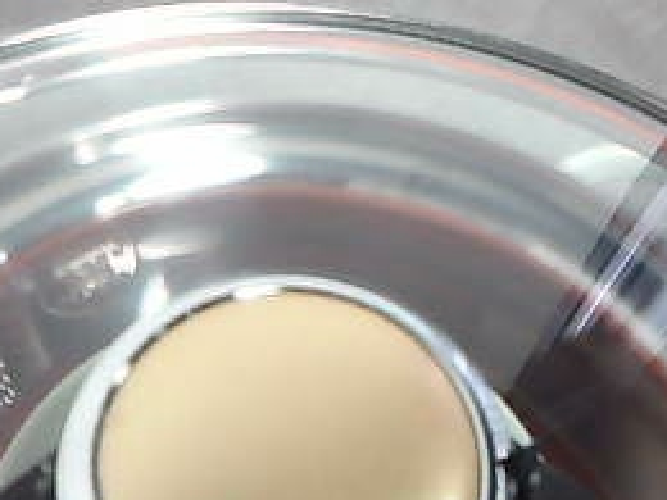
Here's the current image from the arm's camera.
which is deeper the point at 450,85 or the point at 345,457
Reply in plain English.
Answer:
I think the point at 450,85.
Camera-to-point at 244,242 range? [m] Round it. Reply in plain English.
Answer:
0.21m.
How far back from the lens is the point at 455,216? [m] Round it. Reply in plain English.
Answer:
Around 0.21m.
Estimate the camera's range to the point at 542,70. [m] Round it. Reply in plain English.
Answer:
It's about 0.22m away.
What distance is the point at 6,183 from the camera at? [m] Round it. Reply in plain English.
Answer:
Around 0.20m.
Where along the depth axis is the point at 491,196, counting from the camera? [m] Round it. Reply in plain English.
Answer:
I'd say 0.21m.
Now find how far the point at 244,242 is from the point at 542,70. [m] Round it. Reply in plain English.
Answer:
I get 0.06m.
